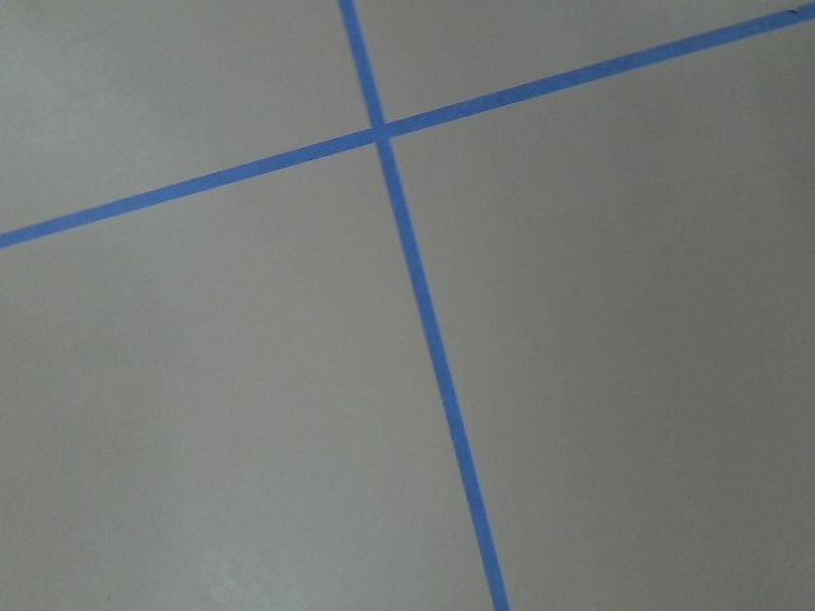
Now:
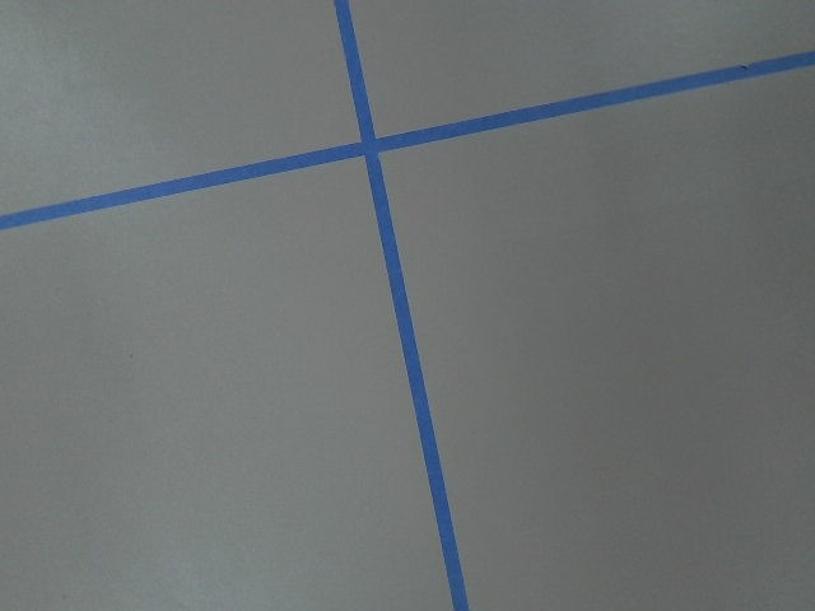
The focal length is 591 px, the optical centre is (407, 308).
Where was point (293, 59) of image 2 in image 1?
[295, 44]
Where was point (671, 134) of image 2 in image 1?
[710, 93]
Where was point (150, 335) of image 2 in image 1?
[171, 342]
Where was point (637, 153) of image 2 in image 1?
[672, 117]
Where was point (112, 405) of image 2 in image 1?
[139, 414]
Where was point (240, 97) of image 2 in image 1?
[243, 90]
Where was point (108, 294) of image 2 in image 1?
[127, 303]
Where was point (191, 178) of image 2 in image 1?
[200, 179]
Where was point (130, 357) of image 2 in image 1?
[153, 365]
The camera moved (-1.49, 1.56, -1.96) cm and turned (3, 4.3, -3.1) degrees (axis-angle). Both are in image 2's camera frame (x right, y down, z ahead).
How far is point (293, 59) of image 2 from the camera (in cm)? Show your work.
In image 1: (295, 44)
Lens distortion: small
With the camera's turn undone = (295, 44) rotated by (-3, -4.3, 3.1) degrees = (265, 70)
Shift in x = 265 - 293 = -28 px
Pixels from centre = 265 - 407 = -142 px
Depth = (focal length * move right - pixels from centre * move ahead) / shift = (591 * (-1.49) - (-142) * (-1.96)) / (-28) = (-880.59 - 278.32) / (-28) = -1158.91 / (-28) = 41.4 cm
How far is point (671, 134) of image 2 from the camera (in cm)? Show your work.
In image 1: (710, 93)
Lens distortion: small
With the camera's turn undone = (710, 93) rotated by (-3, -4.3, 3.1) degrees = (661, 149)
Shift in y = 149 - 134 = 15 px
Pixels from centre = 149 - 308 = -159 px
Depth = (focal length * move down - pixels from centre * move ahead) / shift = (591 * 1.56 - (-159) * (-1.96)) / 15 = (921.96 - 311.64) / 15 = 610.32 / 15 = 40.7 cm
